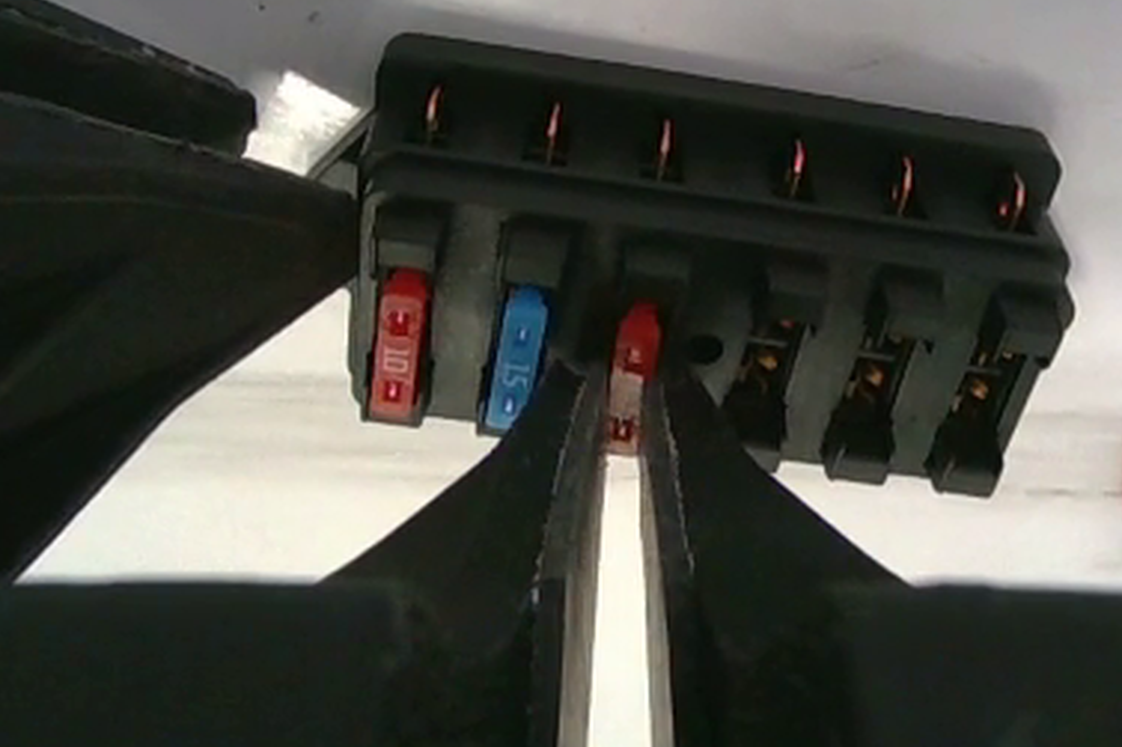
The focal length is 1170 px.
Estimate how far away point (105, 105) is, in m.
0.127
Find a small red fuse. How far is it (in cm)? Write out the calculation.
Position in the image: (638, 343)
Edge pixels: (621, 454), (643, 304)
Size in pixels = sqrt((643 - 621)**2 + (454 - 304)**2) = 152 px
Physical size ~ 1.9 cm
Depth = focal length * physical size / size in pixels = 1170 * 1.9 / 152 = 14.6 cm
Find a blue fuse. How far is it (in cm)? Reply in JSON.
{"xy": [525, 313], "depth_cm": 13.4}
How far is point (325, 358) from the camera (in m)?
0.177
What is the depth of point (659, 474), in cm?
11.1
